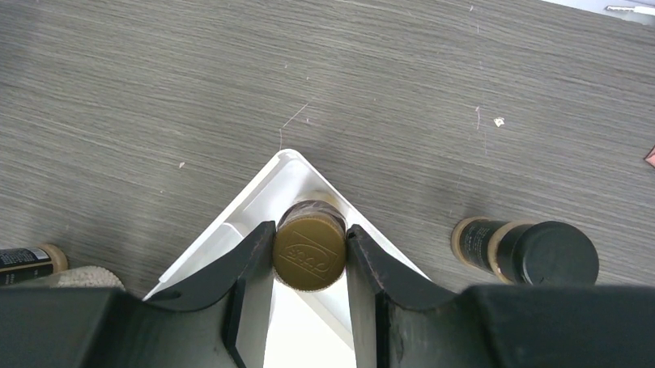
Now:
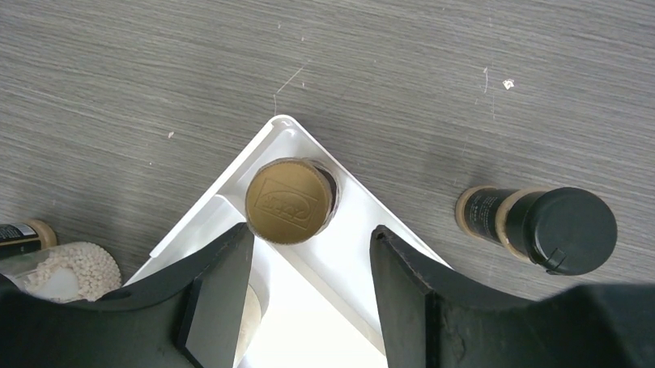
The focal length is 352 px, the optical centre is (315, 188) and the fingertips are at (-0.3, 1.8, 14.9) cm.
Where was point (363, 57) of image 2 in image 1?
[364, 96]
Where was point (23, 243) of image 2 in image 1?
[36, 266]
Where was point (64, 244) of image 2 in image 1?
[75, 268]
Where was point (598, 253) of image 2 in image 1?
[582, 283]
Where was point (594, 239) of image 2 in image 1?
[577, 271]
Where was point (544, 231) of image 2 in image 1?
[532, 262]
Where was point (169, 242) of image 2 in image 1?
[179, 266]
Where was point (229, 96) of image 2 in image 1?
[237, 130]
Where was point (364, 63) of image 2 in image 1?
[365, 101]
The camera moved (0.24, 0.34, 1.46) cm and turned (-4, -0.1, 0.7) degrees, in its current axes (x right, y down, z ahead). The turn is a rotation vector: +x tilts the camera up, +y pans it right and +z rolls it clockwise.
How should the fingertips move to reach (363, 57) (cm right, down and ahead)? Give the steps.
Same point in image 1: (364, 96)
Lens distortion: small, but there's too little parallax to triangulate reliably
Estimated depth: about 26.7 cm
Right of the camera = (x - centre x) * depth / focal length = (363 - 315) * 26.7 / 352 = 3.6 cm
Down from the camera = (y - centre y) * depth / focal length = (57 - 188) * 26.7 / 352 = -9.9 cm
Offset = (right, down, depth) - fingertips = (3.6, -9.9, 26.7) - (-0.3, 1.8, 14.9) = (3.9, -11.7, 11.8) cm
Between the fingers? no
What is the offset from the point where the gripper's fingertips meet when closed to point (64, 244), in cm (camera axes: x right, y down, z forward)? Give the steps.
Same point in image 1: (75, 268)
Lens distortion: small
Corrected for the turn = (75, 268) rotated by (4, 0.1, -0.7) degrees = (80, 245)
Disparity in x = 80 - 64 = 16 px
Pixels from centre = 80 - 315 = -235 px
Depth = (focal length * move right - pixels from centre * move ahead) / disparity = (352 * 0.24 - (-235) * 1.46) / 16 = (84.48 - (-343.1)) / 16 = 427.58 / 16 = 26.7 cm
Right of the camera: about -19.3 cm
Down from the camera: about 4.3 cm
Offset = (right, down, depth) - fingertips = (-19.3, 4.3, 26.7) - (-0.3, 1.8, 14.9) = (-19.0, 2.5, 11.8) cm
Between the fingers? no
